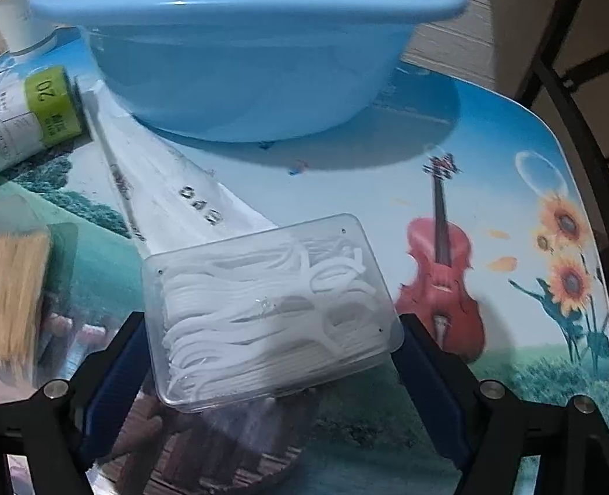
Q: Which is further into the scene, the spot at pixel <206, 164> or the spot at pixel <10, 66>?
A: the spot at pixel <10, 66>
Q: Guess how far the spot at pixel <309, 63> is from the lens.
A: 12.9 centimeters
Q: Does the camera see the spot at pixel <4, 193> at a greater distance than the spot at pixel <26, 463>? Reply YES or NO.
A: YES
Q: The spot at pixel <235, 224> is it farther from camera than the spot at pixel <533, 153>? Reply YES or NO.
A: NO
